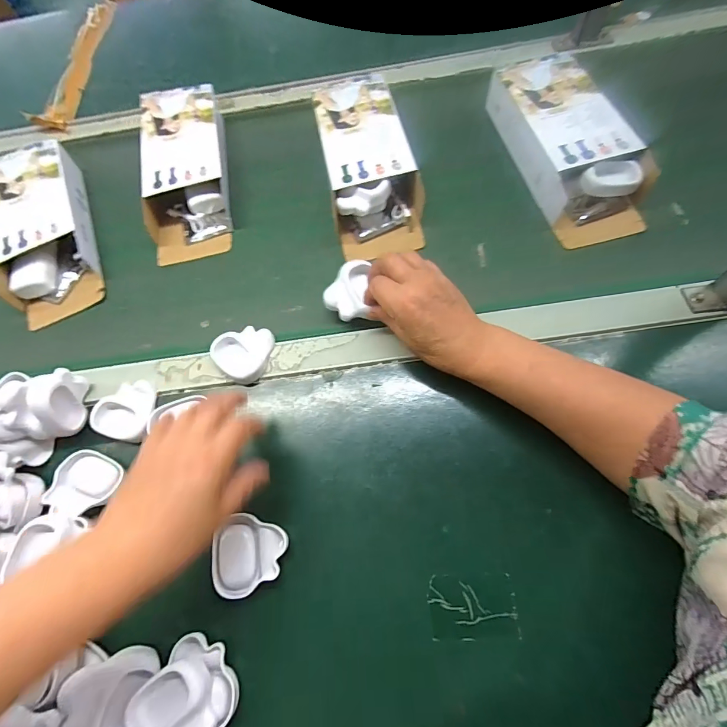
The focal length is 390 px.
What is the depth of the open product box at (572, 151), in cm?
44.2
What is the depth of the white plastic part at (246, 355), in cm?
41.1
